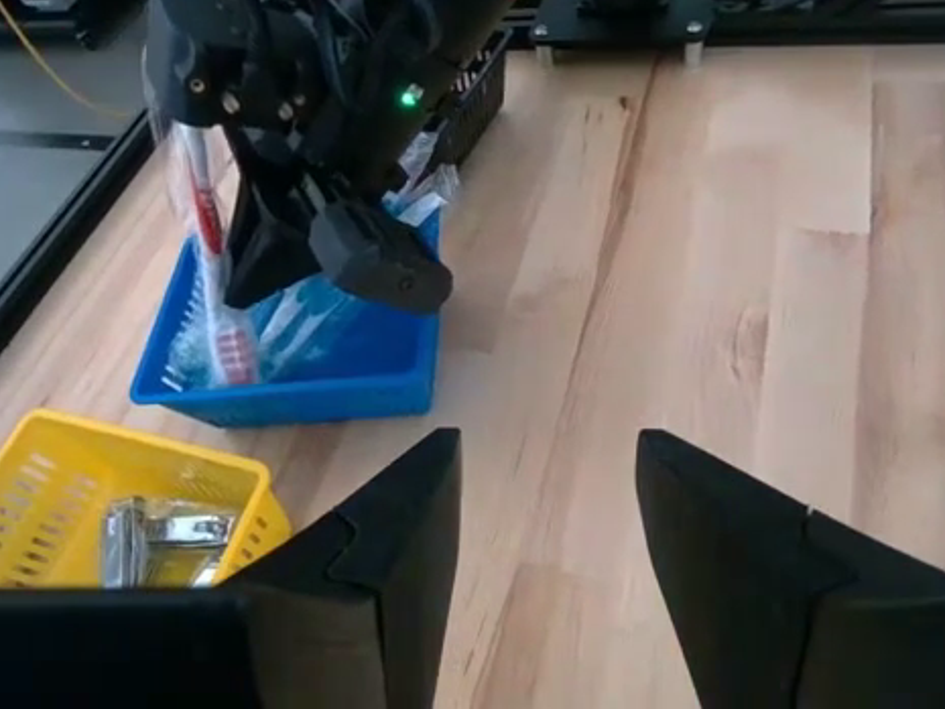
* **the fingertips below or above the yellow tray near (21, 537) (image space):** above
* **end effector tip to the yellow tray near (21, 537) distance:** 0.339 m
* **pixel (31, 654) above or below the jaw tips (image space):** below
